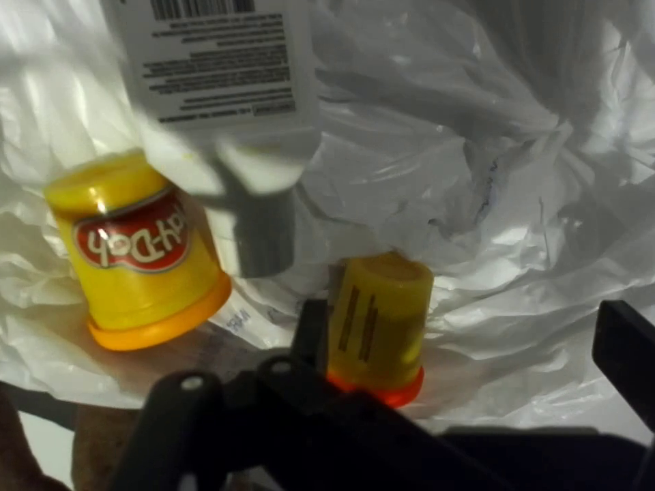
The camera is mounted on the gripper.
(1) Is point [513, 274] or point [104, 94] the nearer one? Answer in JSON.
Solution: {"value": "point [104, 94]"}
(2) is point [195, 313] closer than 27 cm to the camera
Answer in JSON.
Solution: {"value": true}
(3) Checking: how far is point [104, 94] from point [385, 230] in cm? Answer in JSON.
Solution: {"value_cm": 11.2}
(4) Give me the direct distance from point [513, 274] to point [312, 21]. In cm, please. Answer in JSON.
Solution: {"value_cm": 14.9}
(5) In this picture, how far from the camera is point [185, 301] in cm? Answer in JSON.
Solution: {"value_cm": 17.4}
